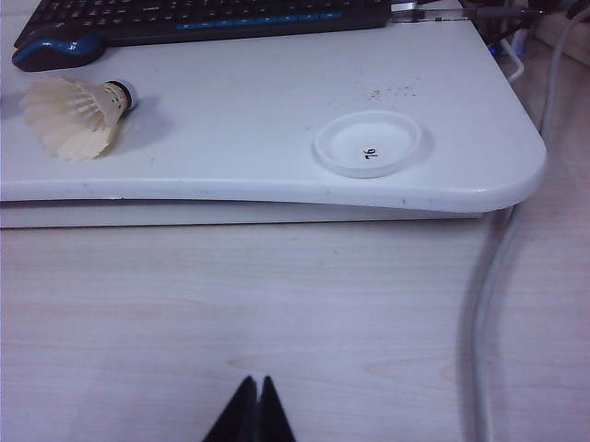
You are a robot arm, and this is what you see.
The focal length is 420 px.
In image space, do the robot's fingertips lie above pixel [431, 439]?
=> yes
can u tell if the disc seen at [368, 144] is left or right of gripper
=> right
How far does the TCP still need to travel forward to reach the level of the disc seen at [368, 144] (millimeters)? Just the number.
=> 204
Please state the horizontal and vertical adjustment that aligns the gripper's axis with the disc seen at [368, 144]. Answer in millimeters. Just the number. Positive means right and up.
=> [50, -21]
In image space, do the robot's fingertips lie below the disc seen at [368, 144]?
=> yes
